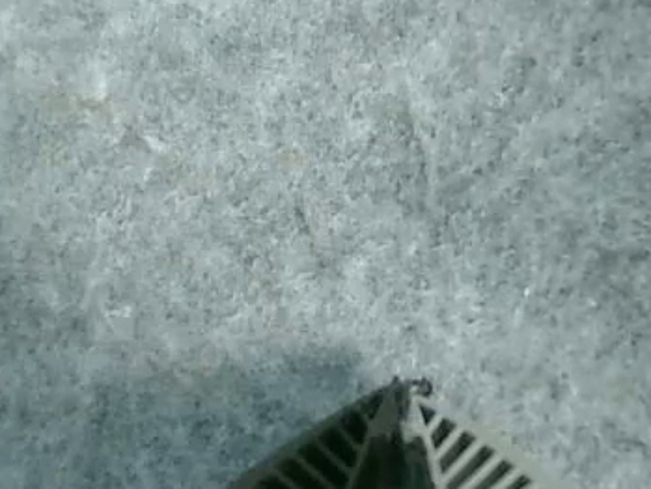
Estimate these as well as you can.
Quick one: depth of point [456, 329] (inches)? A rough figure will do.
5 inches
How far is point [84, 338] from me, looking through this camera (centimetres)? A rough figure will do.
15 centimetres
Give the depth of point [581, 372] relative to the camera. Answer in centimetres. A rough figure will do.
13 centimetres
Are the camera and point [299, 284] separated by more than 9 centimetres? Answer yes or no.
yes
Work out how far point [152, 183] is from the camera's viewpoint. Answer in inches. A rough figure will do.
6 inches
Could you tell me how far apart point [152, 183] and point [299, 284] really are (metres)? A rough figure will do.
0.03 metres
